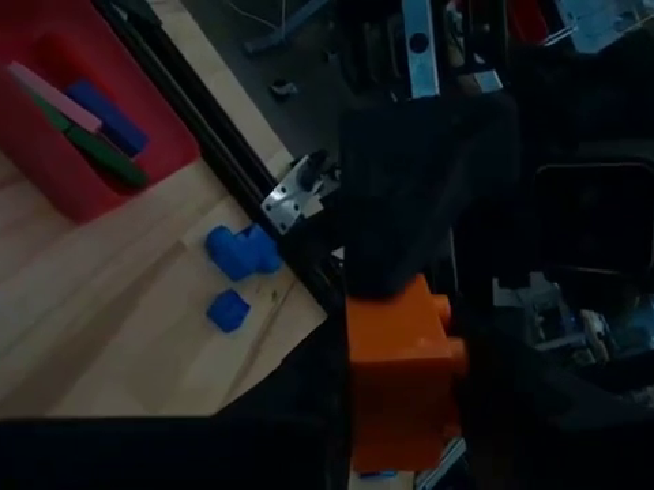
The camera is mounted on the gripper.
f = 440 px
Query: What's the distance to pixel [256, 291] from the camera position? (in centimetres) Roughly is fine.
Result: 53 centimeters.
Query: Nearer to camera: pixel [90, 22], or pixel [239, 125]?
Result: Pixel [90, 22].
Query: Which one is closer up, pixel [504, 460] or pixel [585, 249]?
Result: Pixel [504, 460].
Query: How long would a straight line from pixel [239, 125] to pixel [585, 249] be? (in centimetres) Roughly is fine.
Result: 54 centimeters.
